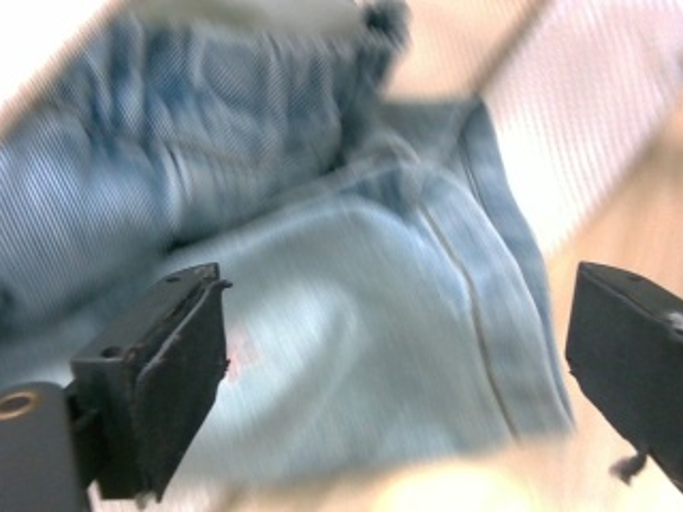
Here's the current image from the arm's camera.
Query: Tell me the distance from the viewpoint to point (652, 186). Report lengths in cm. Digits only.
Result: 23.6
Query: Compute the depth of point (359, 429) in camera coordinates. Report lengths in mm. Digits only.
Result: 168
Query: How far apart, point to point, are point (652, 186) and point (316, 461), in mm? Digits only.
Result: 216
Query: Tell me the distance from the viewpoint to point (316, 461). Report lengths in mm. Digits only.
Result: 164
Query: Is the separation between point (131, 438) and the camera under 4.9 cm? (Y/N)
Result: N
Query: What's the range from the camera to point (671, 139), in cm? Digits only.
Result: 25.5
